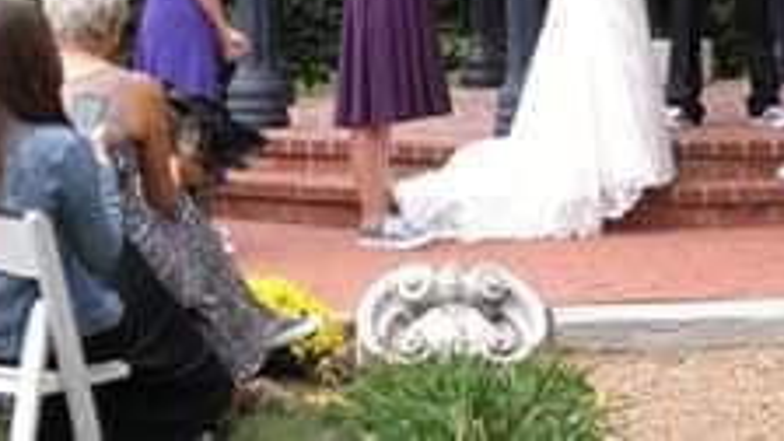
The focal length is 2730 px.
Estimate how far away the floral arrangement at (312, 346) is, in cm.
809.4
